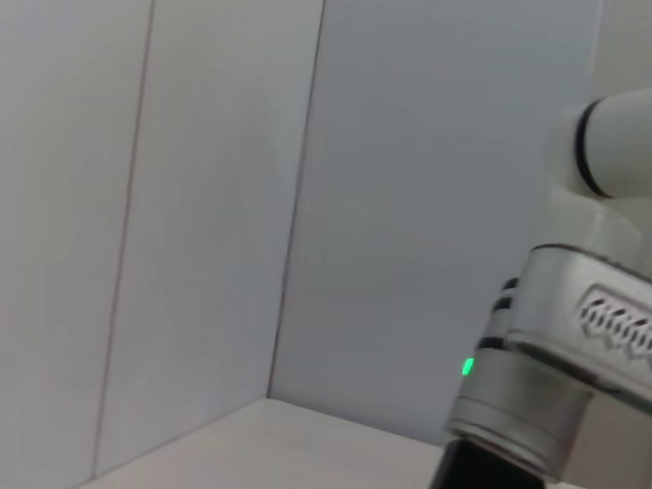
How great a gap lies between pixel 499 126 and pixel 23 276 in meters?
0.637

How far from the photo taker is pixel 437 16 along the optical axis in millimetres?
886

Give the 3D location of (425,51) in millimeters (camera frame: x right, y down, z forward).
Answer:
(151, -280, 891)

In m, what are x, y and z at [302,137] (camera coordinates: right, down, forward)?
(-0.026, -0.166, 0.929)

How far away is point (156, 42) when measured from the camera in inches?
23.18

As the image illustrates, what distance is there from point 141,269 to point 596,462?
151.1 cm

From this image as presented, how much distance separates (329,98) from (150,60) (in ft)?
1.278

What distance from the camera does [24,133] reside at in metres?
0.465

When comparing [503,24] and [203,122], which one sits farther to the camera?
[503,24]

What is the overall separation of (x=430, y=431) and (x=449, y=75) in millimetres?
504

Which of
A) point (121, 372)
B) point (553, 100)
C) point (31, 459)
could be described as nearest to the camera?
point (31, 459)

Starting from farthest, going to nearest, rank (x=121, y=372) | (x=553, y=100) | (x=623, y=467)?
1. (x=623, y=467)
2. (x=553, y=100)
3. (x=121, y=372)

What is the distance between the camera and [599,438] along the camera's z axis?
1.680m

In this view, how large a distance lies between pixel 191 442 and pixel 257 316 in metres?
0.205

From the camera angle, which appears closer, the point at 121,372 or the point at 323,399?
the point at 121,372

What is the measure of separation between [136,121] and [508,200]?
0.516m

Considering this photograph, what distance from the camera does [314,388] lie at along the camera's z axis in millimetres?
934

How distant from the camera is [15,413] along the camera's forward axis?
1.633 feet

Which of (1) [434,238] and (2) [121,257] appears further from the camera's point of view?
(1) [434,238]

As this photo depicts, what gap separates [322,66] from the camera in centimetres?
93.3

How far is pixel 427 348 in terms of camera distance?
2.903ft

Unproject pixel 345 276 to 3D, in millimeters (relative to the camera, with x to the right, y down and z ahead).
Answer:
(40, 43, 921)

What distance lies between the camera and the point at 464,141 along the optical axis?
0.874 meters
